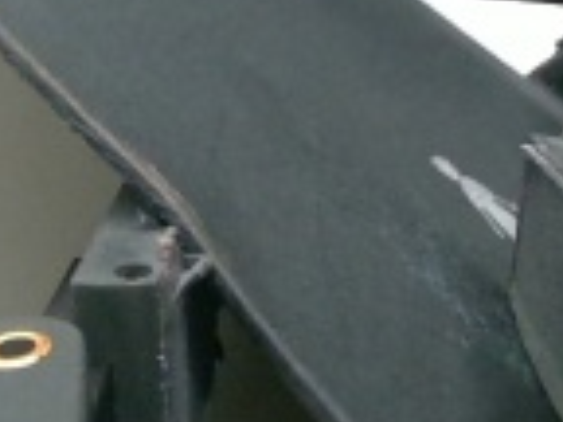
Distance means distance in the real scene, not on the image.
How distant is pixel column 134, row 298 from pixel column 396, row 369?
0.032 meters
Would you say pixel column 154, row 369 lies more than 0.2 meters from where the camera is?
no
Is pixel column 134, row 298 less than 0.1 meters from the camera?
yes
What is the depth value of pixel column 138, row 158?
0.092 meters
